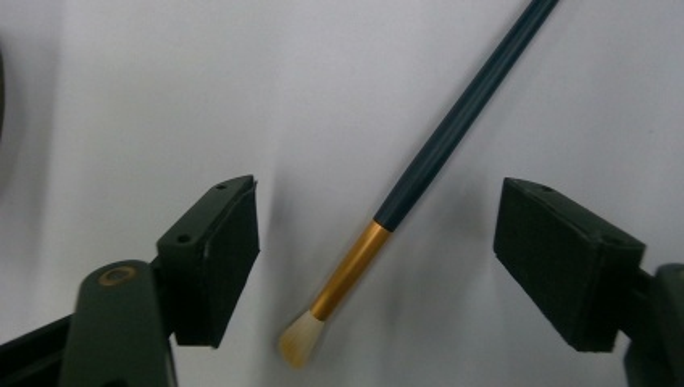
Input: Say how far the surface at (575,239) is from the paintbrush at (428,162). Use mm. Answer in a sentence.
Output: A straight line from the surface at (575,239) to the paintbrush at (428,162) would be 46mm long.
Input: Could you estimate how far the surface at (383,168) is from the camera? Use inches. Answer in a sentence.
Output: From the lens, the surface at (383,168) is about 4.3in away.
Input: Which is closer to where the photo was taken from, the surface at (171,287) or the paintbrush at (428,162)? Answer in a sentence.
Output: Out of the surface at (171,287) and the paintbrush at (428,162), closest to the camera is the surface at (171,287).
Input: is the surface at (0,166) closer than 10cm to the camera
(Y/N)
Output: N
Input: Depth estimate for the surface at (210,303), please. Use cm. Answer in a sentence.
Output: Relative to the camera, the surface at (210,303) sits at a depth of 6.5cm.
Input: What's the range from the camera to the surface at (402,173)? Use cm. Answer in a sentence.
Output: From the lens, the surface at (402,173) is about 10.9cm away.
